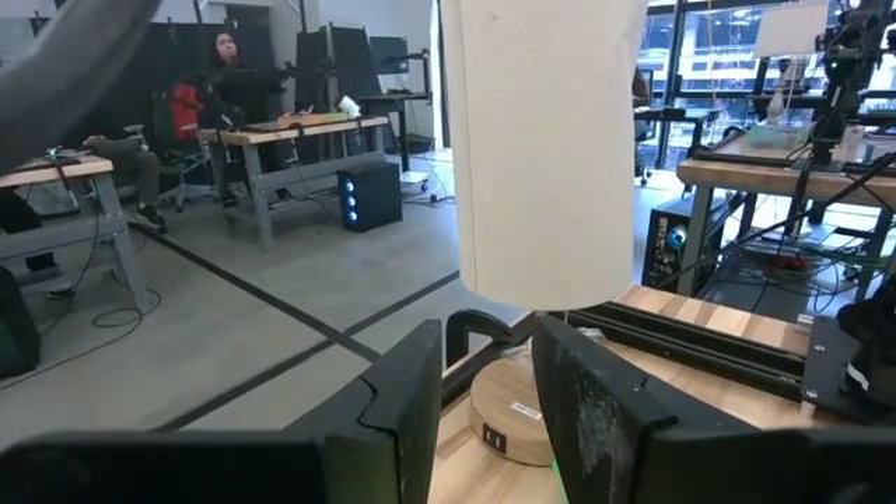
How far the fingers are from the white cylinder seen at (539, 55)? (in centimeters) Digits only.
25.0

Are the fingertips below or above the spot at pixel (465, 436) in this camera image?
above

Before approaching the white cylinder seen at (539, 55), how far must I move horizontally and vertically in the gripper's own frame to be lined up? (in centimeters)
4.8 to the right, then 7.9 up

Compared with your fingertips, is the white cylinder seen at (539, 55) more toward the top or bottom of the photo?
top

